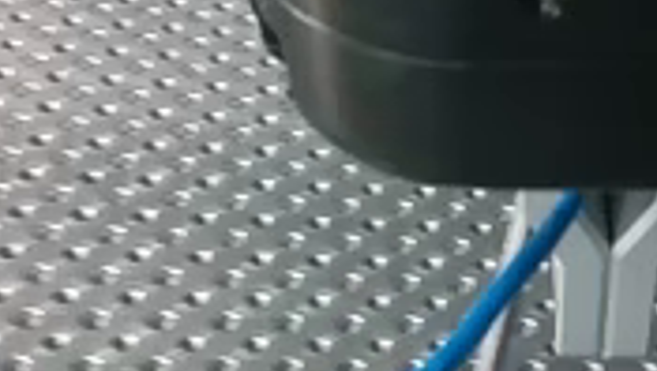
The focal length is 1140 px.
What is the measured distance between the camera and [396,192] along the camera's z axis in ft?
1.428

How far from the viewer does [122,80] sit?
478 millimetres

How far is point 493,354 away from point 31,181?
18.7cm

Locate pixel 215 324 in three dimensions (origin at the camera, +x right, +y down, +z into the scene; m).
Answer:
(-0.037, 0.046, 0.383)

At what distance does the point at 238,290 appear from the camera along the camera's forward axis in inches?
15.41

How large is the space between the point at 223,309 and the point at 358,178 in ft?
0.276

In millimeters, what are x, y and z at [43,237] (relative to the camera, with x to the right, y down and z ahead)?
(-96, 19, 411)

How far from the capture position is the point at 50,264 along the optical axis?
39.7cm

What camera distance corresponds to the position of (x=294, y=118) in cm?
46.7

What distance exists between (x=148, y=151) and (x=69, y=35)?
0.273ft

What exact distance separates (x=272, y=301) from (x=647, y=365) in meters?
0.129

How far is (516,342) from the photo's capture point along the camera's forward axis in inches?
14.93

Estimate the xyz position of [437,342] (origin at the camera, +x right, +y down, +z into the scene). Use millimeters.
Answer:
(36, 52, 378)

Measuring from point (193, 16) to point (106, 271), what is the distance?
0.160 meters

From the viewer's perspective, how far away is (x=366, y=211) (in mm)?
426

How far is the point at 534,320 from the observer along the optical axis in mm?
388

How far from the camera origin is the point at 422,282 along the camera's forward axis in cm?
39.9

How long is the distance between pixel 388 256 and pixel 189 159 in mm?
88
